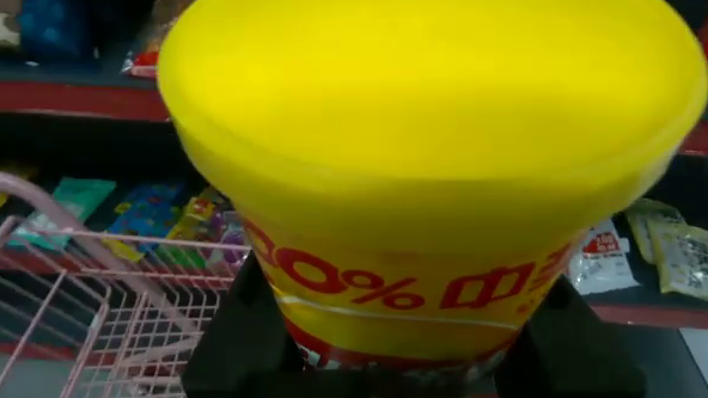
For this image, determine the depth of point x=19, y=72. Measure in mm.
550 millimeters
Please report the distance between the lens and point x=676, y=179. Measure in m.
0.898 meters
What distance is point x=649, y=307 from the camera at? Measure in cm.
74.7 centimeters
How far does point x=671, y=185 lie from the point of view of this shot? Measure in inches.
35.9 inches
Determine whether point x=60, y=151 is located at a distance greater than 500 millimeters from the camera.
yes
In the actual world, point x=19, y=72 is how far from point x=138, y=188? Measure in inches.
16.7 inches
